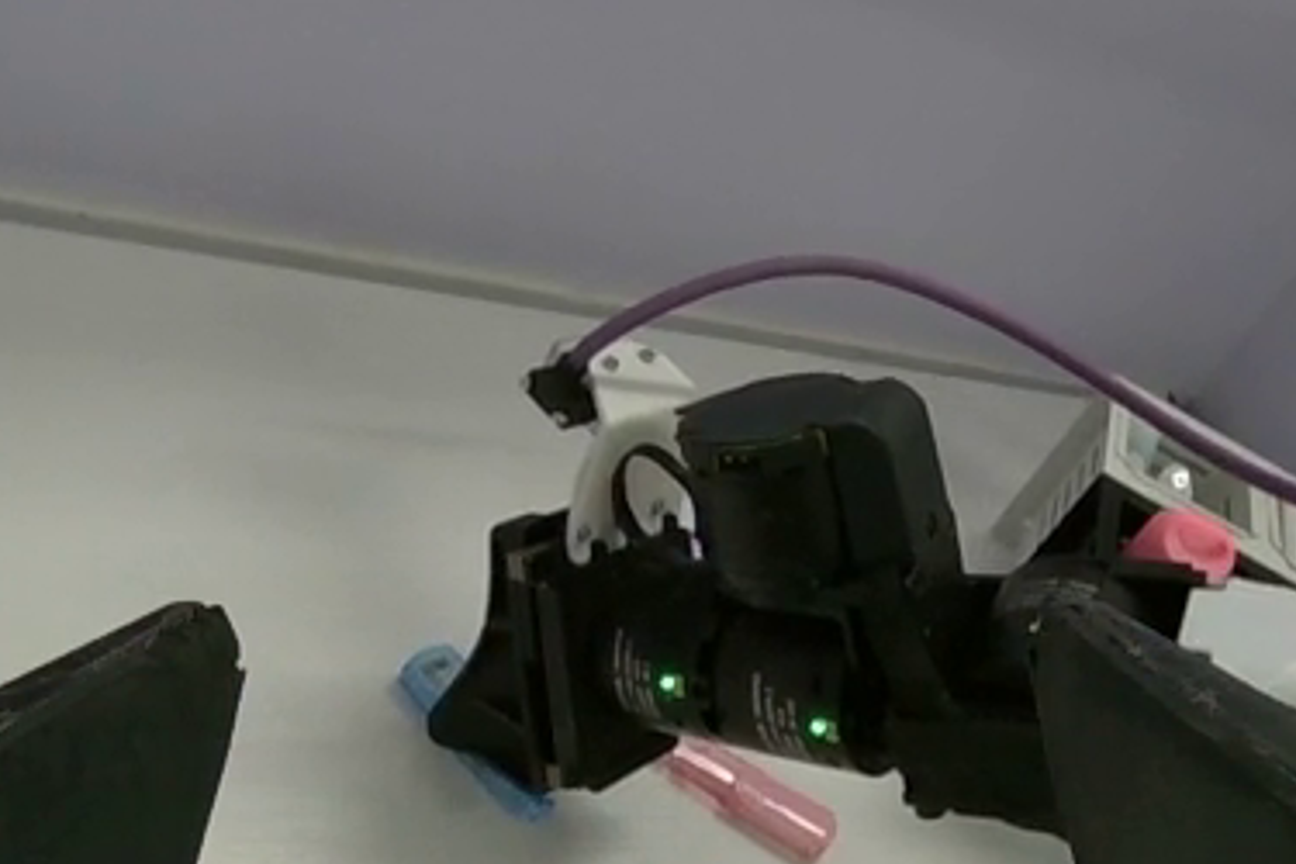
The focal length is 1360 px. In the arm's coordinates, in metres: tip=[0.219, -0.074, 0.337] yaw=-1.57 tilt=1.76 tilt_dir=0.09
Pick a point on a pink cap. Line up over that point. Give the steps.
Pink cap: pixel (751, 806)
Where the gripper would land: below the picture
Offset right in the picture ≈ 0.174 m
Offset up in the picture ≈ 0.252 m
Picture right, in the arm's axes = (cos(yaw), sin(yaw)) = (cos(-1.57), sin(-1.57)) = (0.001, -1.000)
Picture up, in the arm's axes = (-sin(yaw), cos(yaw)) = (1.000, 0.001)
Move = offset right × picture right + offset up × picture up = 0.174 × (0.001, -1.000) + 0.252 × (1.000, 0.001) = (0.252, -0.174) m
Goal = tip + move = (0.219, -0.074) + (0.252, -0.174) = (0.471, -0.248) m
Distance to move = √(0.252² + (-0.174)²) = 0.306 m
Lined up already (within 0.02 m)? 0.306 ≥ 0.02, so no
